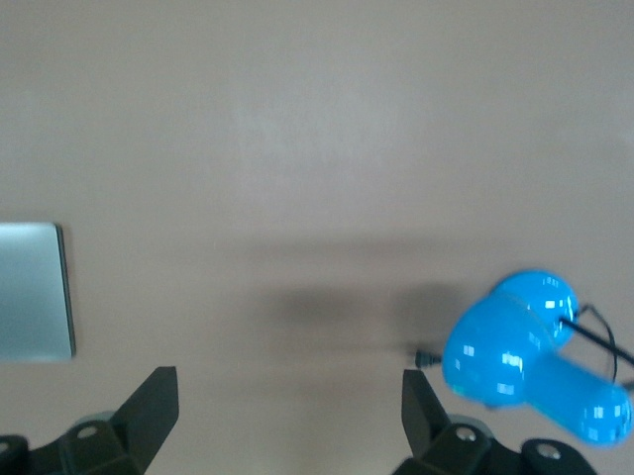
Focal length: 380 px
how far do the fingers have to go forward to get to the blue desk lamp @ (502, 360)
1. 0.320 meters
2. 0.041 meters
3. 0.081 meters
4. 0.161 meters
4.
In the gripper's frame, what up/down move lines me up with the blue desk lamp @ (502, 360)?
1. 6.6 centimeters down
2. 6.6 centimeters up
1.
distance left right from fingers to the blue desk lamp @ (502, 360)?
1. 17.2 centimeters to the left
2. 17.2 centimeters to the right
2.
